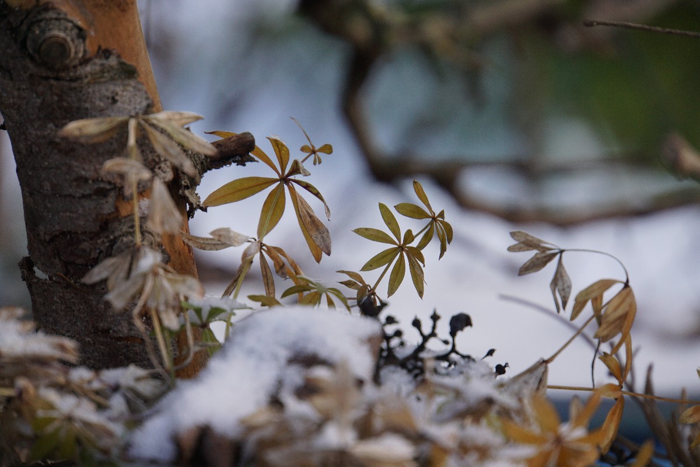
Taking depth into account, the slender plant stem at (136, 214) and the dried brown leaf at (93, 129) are 0.03 m apart.
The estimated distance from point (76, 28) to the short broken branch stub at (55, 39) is 0.01 m.
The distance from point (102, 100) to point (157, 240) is 0.06 m.
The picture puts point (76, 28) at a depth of 0.28 m.
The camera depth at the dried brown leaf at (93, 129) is 0.25 m.
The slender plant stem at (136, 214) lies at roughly 0.25 m from the camera.
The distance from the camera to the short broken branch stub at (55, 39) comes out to 0.27 m.
